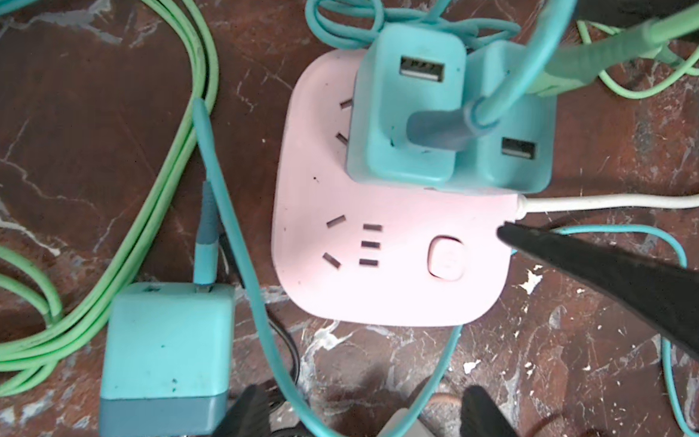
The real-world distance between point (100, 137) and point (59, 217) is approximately 3 centimetres.
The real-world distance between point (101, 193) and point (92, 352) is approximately 6 centimetres.
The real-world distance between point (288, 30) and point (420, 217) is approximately 10 centimetres.
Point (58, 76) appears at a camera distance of 16 centimetres.
